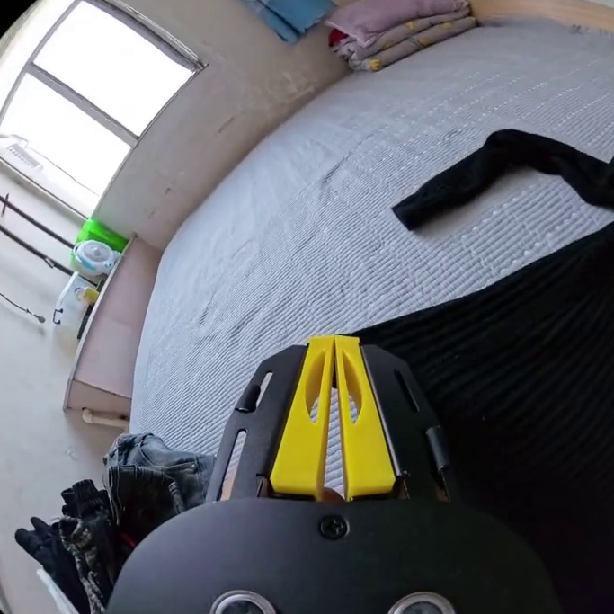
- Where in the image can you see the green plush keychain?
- I can't see the green plush keychain here.
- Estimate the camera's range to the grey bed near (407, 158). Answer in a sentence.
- The grey bed near (407, 158) sits 39.8 cm from the camera.
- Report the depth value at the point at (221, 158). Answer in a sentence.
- Along the camera's viewing axis, the point at (221, 158) is 138.1 cm out.
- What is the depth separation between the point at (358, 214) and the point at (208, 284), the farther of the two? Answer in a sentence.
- The difference in camera distance, the point at (208, 284) minus the point at (358, 214), is 29.8 cm.
